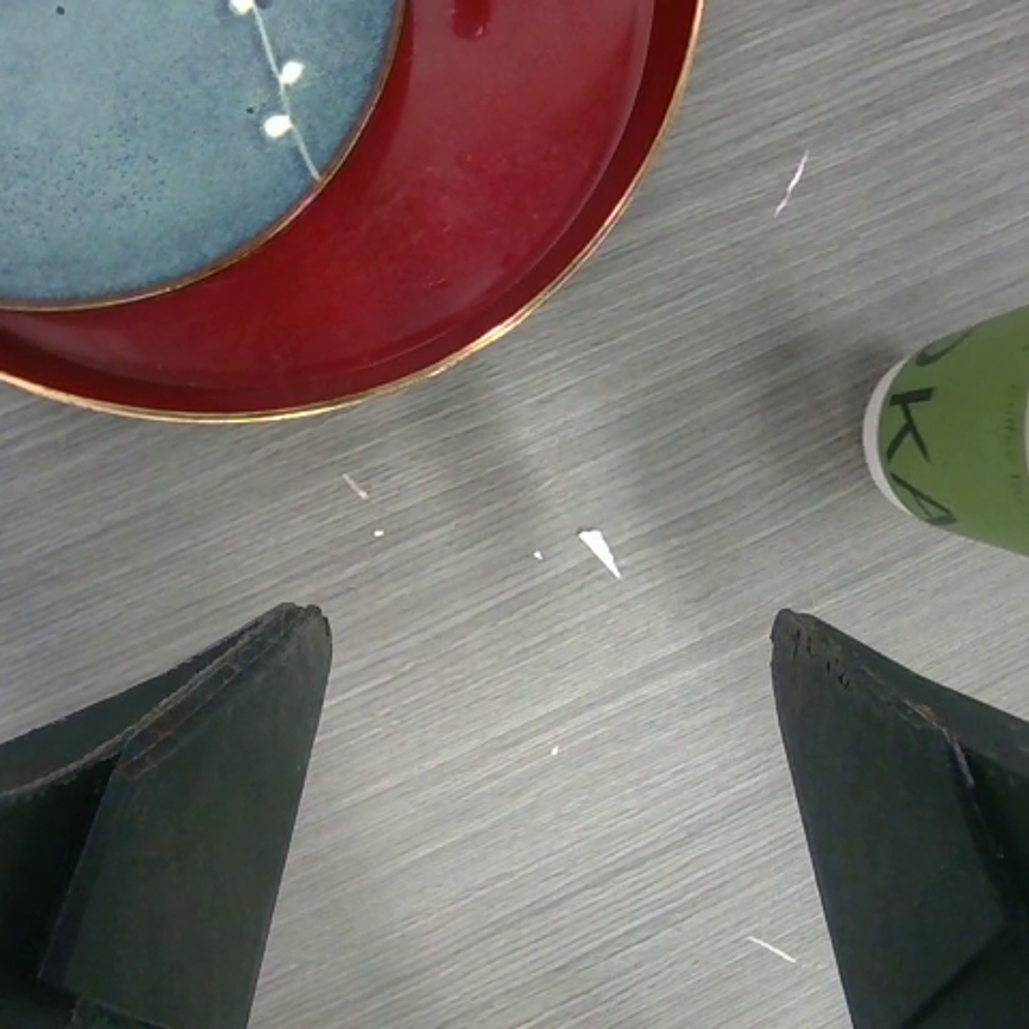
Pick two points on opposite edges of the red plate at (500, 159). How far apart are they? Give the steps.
Physical size ~ 22.3 cm
Opposite edges: (42, 394), (695, 38)
Size in the image = sqrt((695 - 42)**2 + (394 - 38)**2) = 744 px
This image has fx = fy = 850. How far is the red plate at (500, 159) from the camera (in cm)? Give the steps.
Depth = focal length * physical size / size in the image = 850 * 22.3 / 744 = 25.5 cm
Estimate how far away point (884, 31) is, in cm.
29.5
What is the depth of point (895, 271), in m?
0.307
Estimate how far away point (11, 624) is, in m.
0.273
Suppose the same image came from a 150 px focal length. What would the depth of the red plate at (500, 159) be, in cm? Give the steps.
Depth = focal length * physical size / size in the image = 150 * 22.3 / 744 = 4.5 cm
